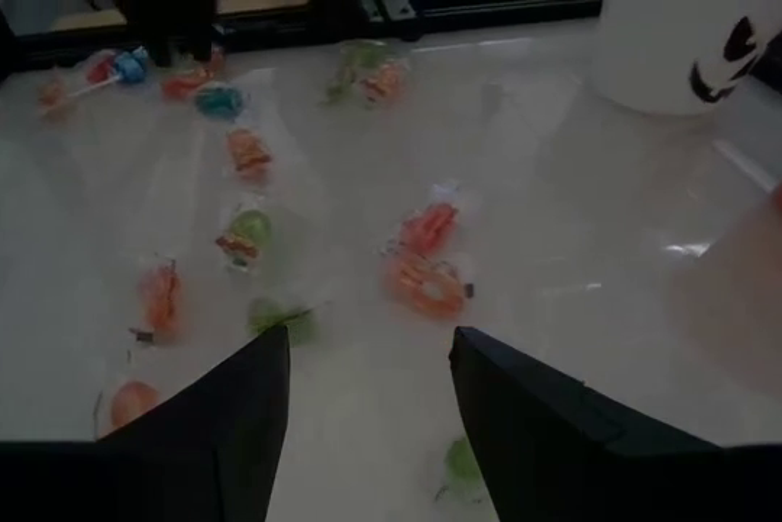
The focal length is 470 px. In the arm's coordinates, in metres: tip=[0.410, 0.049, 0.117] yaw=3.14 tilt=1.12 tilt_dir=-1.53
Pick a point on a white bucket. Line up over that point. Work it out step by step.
White bucket: at (679, 50)
Going straight down, the gripper lands at: (381, 505)
Offset right in the image ≈ 0.244 m
Offset up in the image ≈ 0.290 m
Image right, in the arm's axes = (cos(yaw), sin(yaw)) = (cos(3.14), sin(3.14)) = (-1.000, 0.002)
Image up, in the arm's axes = (-sin(yaw), cos(yaw)) = (-0.002, -1.000)
Move = offset right · image right + offset up · image up = 0.244 · (-1.000, 0.002) + 0.290 · (-0.002, -1.000) = (-0.245, -0.290) m
New position = tip + move = (0.410, 0.049) + (-0.245, -0.290) = (0.165, -0.241) m
Length of the move = √((-0.245)² + (-0.290)²) = 0.380 m
Lined up to begin with (within 0.02 m)? 0.380 ≥ 0.02, so no
